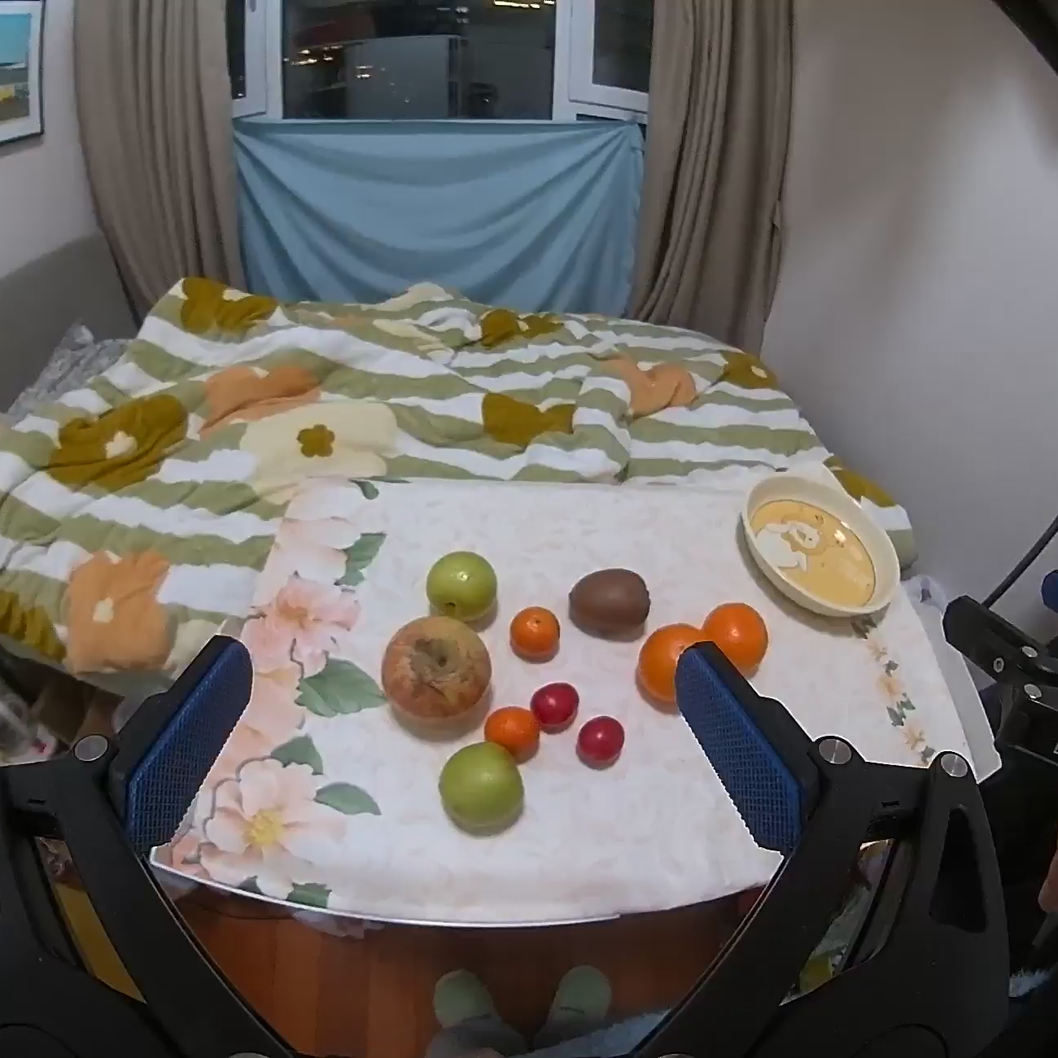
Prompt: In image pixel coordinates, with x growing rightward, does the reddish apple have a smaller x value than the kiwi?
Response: yes

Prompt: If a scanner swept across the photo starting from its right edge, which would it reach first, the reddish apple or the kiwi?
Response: the kiwi

